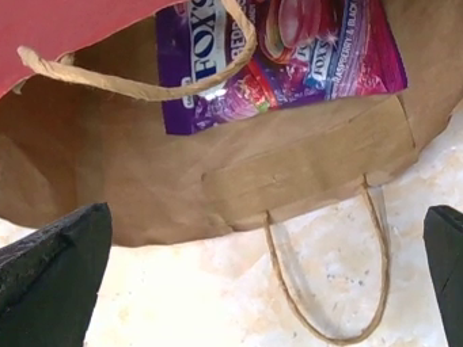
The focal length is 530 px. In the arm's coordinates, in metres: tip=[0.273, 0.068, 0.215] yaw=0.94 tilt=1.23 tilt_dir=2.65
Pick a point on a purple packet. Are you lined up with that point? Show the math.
Purple packet: at (325, 37)
Going straight down, the gripper lands at: (393, 275)
Gap right in the picture ~ -0.029 m
Gap up in the picture ~ 0.153 m
Picture right, in the arm's axes = (cos(yaw), sin(yaw)) = (cos(0.94), sin(0.94)) = (0.590, 0.808)
Picture up, in the arm's axes = (-sin(yaw), cos(yaw)) = (-0.808, 0.590)
Move = gap right * picture right + gap up * picture up = -0.029 * (0.590, 0.808) + 0.153 * (-0.808, 0.590) = (-0.141, 0.067) m
Target = tip + move = (0.273, 0.068) + (-0.141, 0.067) = (0.132, 0.135) m
Length of the move = sqrt((-0.141)**2 + 0.067**2) = 0.156 m
Lined up (within 0.02 m)? 0.156 >= 0.02, so no
